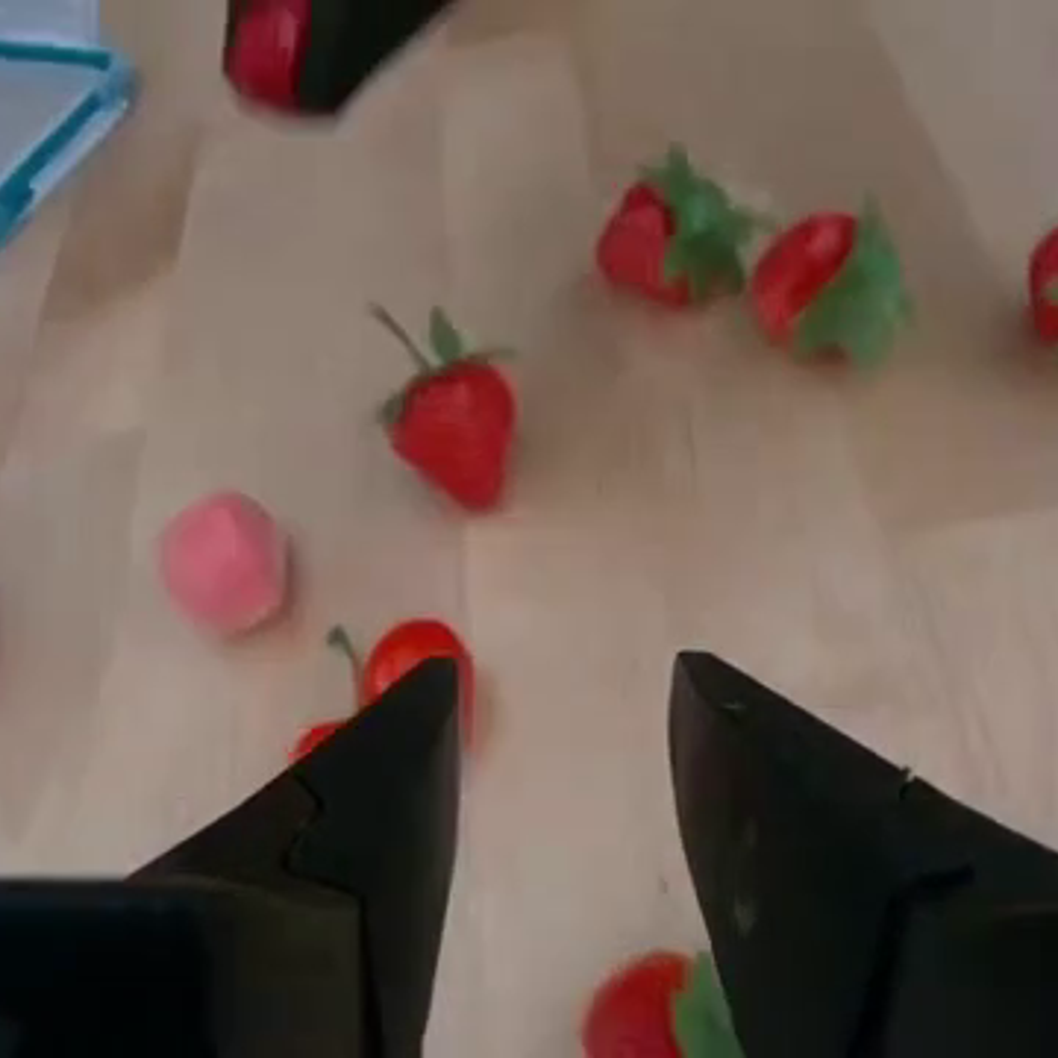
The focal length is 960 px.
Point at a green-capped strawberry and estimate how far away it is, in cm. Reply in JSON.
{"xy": [833, 304], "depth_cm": 21.7}
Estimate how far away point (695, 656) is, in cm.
10.6
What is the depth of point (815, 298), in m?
0.219
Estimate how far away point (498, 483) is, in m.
0.230
